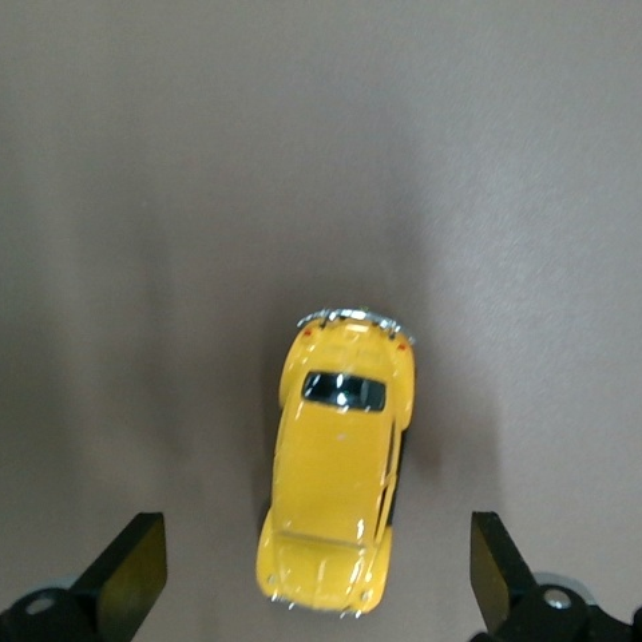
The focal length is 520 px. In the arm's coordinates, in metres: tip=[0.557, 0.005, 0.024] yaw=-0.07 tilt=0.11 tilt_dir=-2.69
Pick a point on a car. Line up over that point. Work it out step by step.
Car: pixel (339, 463)
Where the gripper would land: (319, 522)
Gap right in the picture ≈ 0.007 m
Gap up in the picture ≈ 0.024 m
Picture right, in the arm's axes = (cos(yaw), sin(yaw)) = (cos(-0.07), sin(-0.07)) = (0.998, -0.070)
Picture up, in the arm's axes = (-sin(yaw), cos(yaw)) = (0.070, 0.998)
Move = gap right · picture right + gap up · picture up = 0.007 · (0.998, -0.070) + 0.024 · (0.070, 0.998) = (0.009, 0.023) m
New position = tip + move = (0.557, 0.005) + (0.009, 0.023) = (0.566, 0.028) m
Length of the move = √(0.009² + 0.023²) = 0.025 m
Lined up before the move (within 0.02 m)? 0.025 ≥ 0.02, so no
